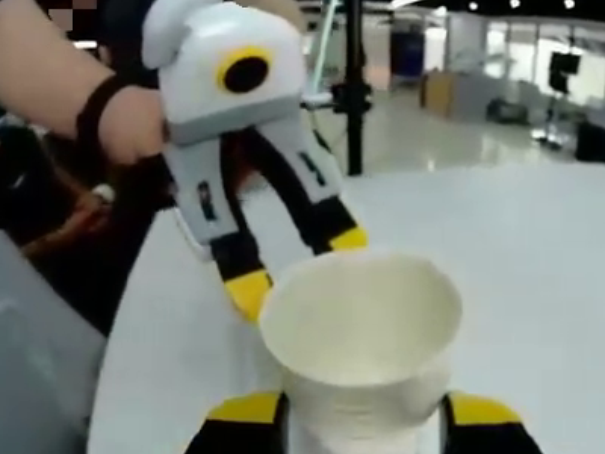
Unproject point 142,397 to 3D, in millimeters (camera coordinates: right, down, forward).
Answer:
(-144, 138, 222)

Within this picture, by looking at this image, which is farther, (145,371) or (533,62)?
(533,62)

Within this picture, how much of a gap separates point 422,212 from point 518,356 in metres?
0.270

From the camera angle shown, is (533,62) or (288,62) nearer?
(288,62)

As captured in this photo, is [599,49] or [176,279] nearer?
[176,279]

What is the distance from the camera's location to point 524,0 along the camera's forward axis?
3367mm

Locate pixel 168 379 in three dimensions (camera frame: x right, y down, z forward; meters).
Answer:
(-0.122, 0.126, 0.239)

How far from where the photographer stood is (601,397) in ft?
0.491

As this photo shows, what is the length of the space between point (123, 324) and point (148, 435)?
142 millimetres

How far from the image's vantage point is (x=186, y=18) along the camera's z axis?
0.446 ft

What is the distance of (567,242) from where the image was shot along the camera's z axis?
0.346 metres

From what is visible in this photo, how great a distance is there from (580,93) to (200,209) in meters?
5.703

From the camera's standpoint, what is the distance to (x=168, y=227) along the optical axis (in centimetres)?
47.8

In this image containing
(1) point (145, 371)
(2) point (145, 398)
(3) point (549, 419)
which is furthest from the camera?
(1) point (145, 371)

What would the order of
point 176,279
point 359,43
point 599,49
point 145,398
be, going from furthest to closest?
point 599,49, point 359,43, point 176,279, point 145,398

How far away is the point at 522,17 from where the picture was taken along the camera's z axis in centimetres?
355.3

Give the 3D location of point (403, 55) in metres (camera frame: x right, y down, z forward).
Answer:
(1.594, -3.025, 4.808)

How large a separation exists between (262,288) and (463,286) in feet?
0.780

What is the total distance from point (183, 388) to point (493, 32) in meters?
5.931

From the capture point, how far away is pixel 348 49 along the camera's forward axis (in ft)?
1.879

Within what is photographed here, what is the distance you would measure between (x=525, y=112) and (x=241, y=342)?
5.539 metres

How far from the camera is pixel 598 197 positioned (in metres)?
0.472

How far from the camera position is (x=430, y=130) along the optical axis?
13.078ft
